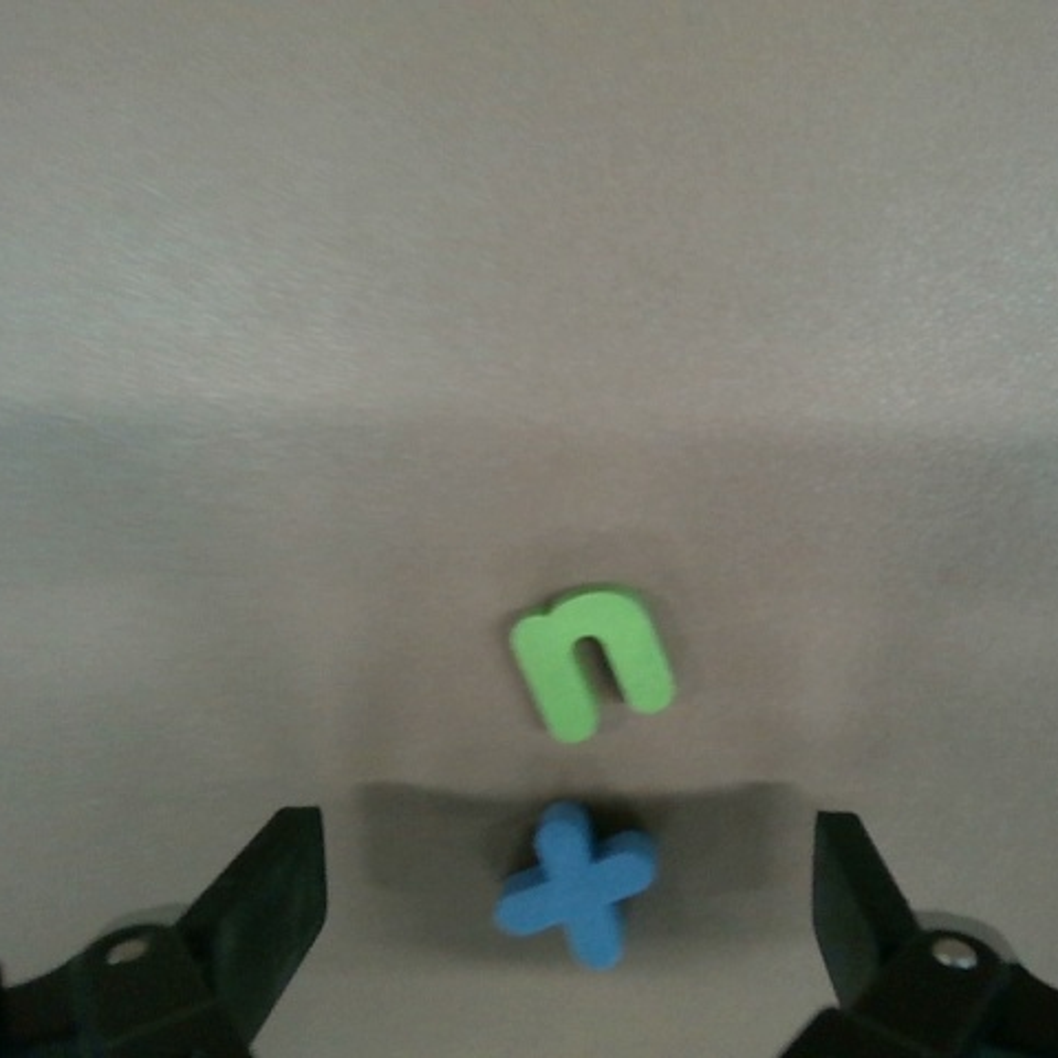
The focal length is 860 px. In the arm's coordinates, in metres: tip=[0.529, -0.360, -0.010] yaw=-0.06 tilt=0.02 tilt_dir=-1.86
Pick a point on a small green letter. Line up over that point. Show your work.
Small green letter: pixel (607, 616)
Where the gripper would land: (568, 861)
Gap right in the picture: about 0.009 m
Gap up in the picture: about 0.051 m
Picture right, in the arm's axes = (cos(yaw), sin(yaw)) = (cos(-0.06), sin(-0.06)) = (0.998, -0.060)
Picture up, in the arm's axes = (-sin(yaw), cos(yaw)) = (0.060, 0.998)
Move = gap right * picture right + gap up * picture up = 0.009 * (0.998, -0.060) + 0.051 * (0.060, 0.998) = (0.012, 0.050) m
Goal = tip + move = (0.529, -0.360) + (0.012, 0.050) = (0.541, -0.310) m
Length of the move = sqrt(0.012^2 + 0.050^2) = 0.051 m
Lined up to begin with (within 0.02 m)? 0.051 >= 0.02, so no
